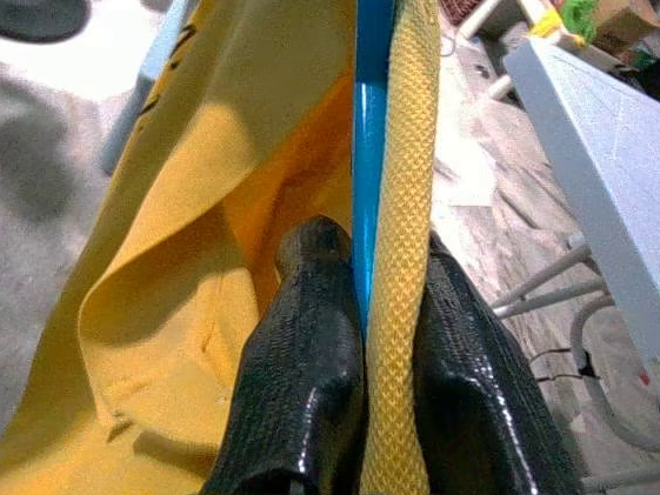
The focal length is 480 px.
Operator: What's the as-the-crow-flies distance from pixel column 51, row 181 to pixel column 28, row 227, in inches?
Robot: 4.1 in
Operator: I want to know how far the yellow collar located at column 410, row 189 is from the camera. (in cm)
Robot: 6.3 cm
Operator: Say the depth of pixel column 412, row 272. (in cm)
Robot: 6.1 cm
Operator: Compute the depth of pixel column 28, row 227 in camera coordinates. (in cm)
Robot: 84.9 cm
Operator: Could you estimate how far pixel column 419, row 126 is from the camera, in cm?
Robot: 6.4 cm
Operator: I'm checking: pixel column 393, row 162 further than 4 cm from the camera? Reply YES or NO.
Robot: YES
